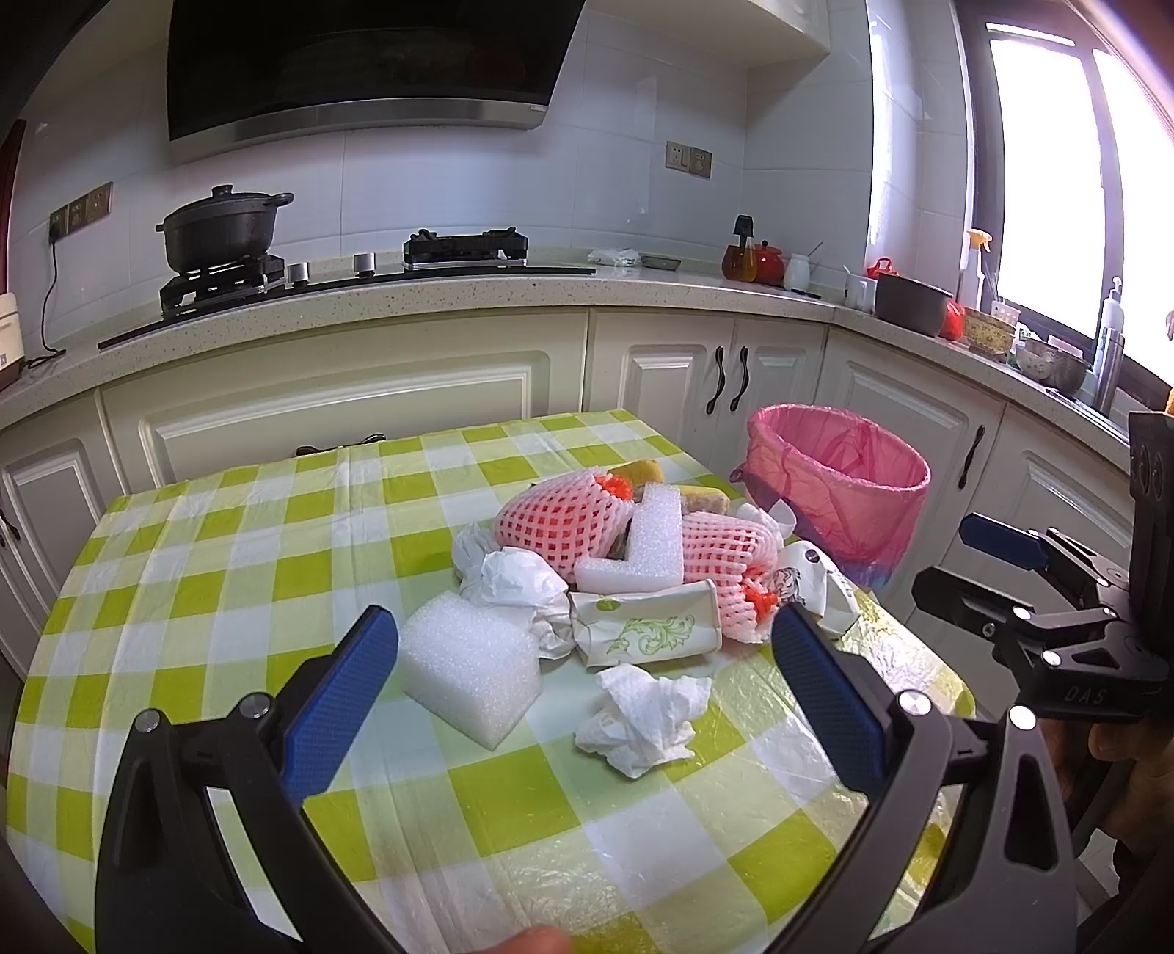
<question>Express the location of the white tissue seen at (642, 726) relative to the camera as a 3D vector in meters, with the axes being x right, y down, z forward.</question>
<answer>(0.028, 0.121, 0.201)</answer>
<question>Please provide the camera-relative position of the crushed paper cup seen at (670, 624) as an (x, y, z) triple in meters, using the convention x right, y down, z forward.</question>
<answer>(0.055, 0.090, 0.278)</answer>
